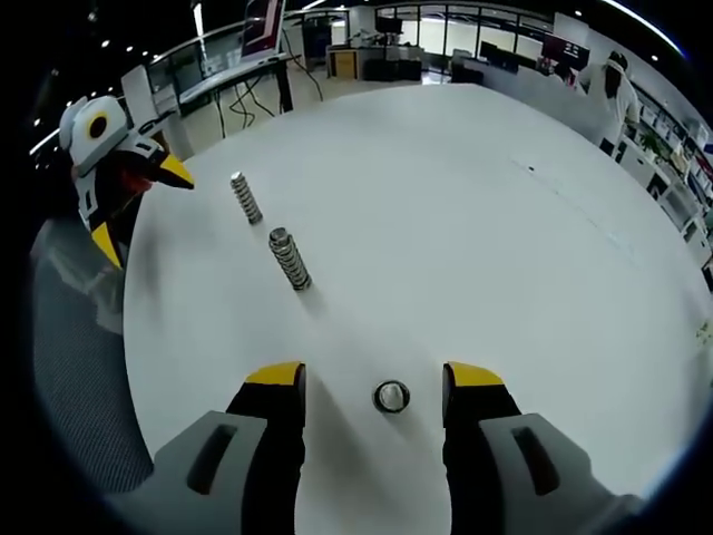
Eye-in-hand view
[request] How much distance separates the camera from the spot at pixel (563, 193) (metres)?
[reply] 0.251 m.
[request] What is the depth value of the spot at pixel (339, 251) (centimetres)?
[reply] 20.0 cm.
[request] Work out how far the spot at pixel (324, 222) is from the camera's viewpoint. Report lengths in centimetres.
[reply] 22.3 cm.
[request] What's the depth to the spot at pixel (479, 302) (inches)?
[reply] 6.5 in.
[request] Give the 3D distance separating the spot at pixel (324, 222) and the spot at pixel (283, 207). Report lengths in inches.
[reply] 2.2 in.
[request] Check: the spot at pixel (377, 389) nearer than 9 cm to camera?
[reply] No.
